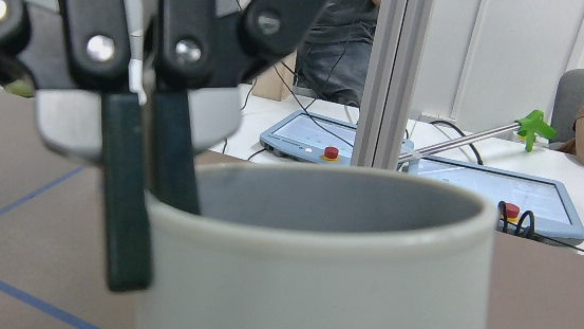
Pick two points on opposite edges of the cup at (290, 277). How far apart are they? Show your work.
Real span ≈ 7.5 cm
Endpoints: (154, 277), (489, 277)
Span in the image = 489 - 154 = 335 px
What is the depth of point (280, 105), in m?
1.37
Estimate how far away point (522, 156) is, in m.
1.16
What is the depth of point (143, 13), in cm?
11.4
